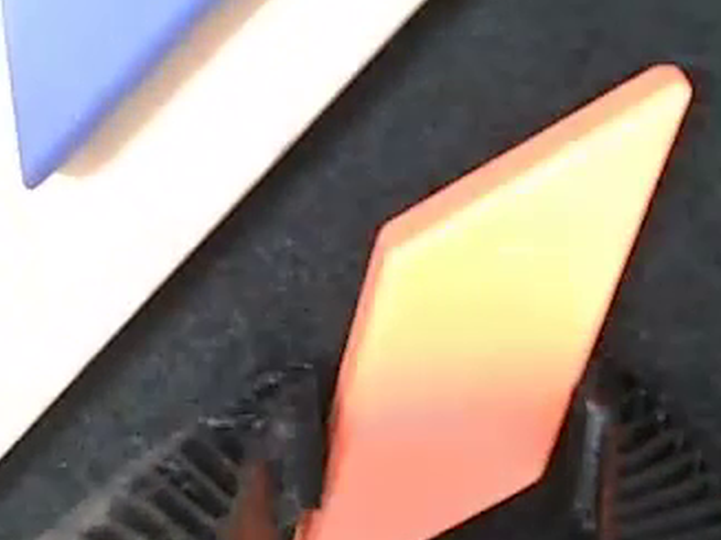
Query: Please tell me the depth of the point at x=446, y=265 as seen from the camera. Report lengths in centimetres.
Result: Seen from the camera, the point at x=446, y=265 lies at a depth of 10.6 cm.
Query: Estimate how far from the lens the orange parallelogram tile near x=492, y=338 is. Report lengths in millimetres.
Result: Along the camera's viewing axis, the orange parallelogram tile near x=492, y=338 is 111 mm out.
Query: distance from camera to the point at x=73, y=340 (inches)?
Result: From the viewpoint of this photo, the point at x=73, y=340 is 4.4 in away.
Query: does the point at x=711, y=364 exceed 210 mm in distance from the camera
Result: no
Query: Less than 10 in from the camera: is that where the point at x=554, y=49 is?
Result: yes
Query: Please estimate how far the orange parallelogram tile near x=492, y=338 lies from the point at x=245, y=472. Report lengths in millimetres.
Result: Measured in 3D, the distance from the orange parallelogram tile near x=492, y=338 to the point at x=245, y=472 is 31 mm.
